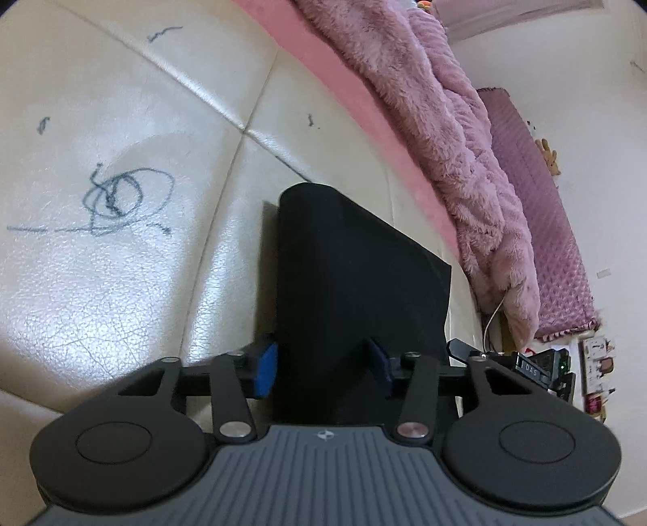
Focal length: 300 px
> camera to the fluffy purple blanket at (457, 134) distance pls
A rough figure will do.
Approx. 46 centimeters
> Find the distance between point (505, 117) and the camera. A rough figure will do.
Approx. 171 centimeters
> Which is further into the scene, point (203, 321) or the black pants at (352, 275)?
The black pants at (352, 275)
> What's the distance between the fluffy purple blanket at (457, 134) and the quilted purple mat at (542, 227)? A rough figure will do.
Approx. 129 centimeters
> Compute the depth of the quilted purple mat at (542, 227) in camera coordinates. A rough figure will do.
Approx. 133 centimeters
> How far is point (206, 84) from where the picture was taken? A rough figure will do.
Approx. 15 centimeters
